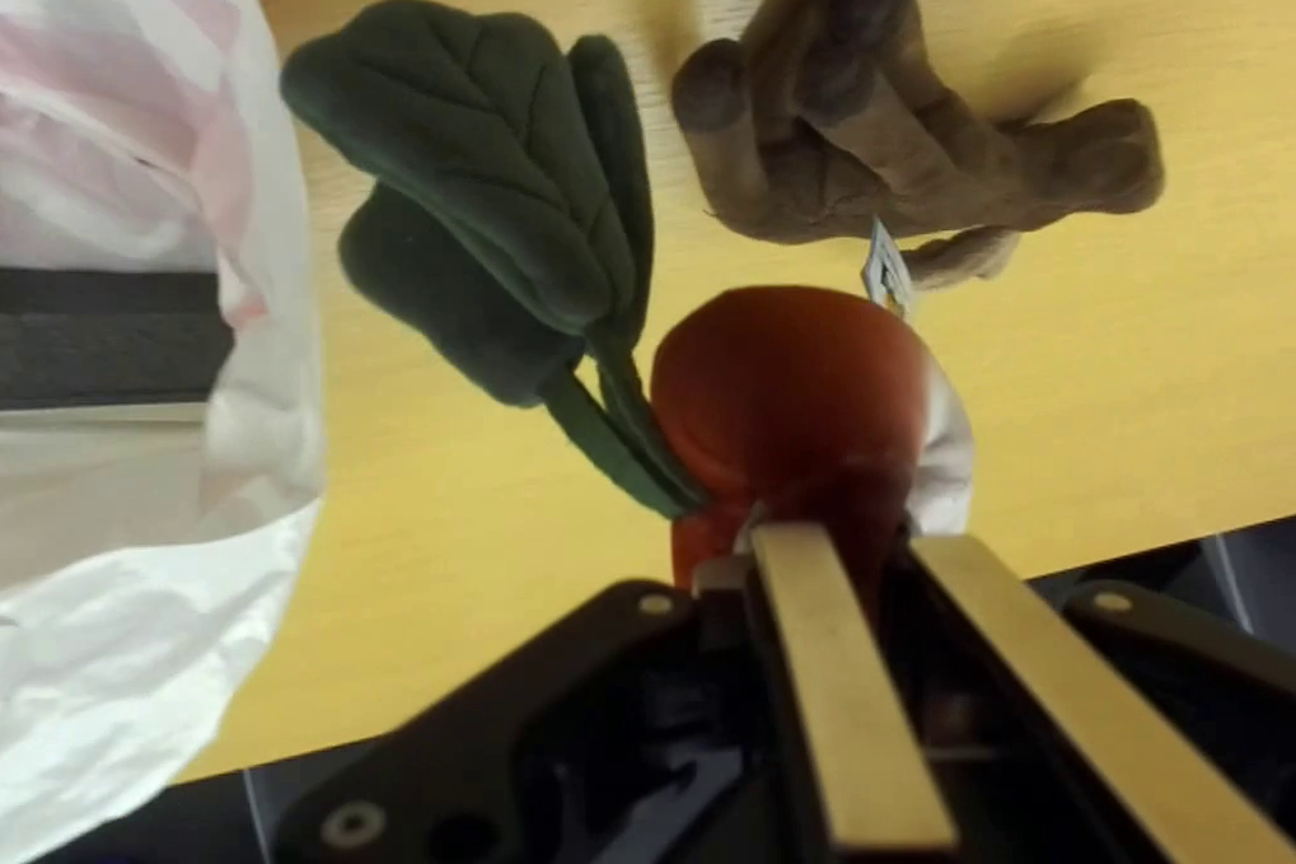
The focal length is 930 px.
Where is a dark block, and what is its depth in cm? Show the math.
Pixel: (73, 342)
Opposite edges: (64, 270), (71, 408)
Apparent size = √((71 - 64)² + (408 - 270)²) = 138 px
Actual size ≈ 6.0 cm
Depth = focal length × actual size / apparent size = 930 × 6.0 / 138 = 40.4 cm
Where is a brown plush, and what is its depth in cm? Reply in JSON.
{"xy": [901, 177], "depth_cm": 37.0}
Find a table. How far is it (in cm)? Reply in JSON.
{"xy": [1205, 317], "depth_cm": 62.3}
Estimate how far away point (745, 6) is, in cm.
36.5
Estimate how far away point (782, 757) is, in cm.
8.6
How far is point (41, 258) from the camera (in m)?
0.378
